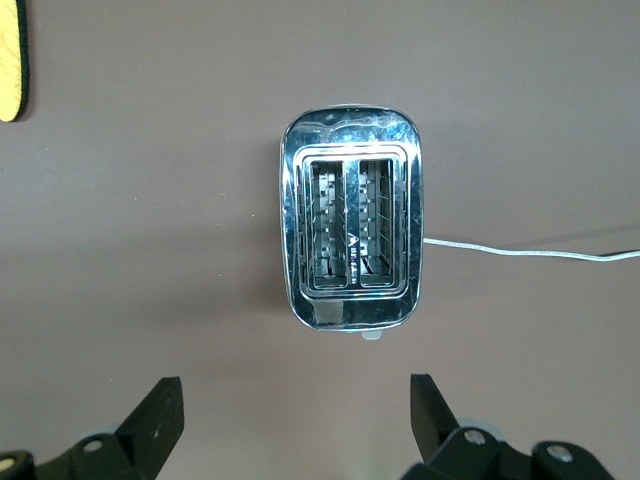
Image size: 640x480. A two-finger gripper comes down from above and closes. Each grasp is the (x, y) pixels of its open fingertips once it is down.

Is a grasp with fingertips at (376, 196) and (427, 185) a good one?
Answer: Yes

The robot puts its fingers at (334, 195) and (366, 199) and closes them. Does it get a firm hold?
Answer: Yes

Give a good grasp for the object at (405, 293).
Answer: [[332, 221], [368, 220]]

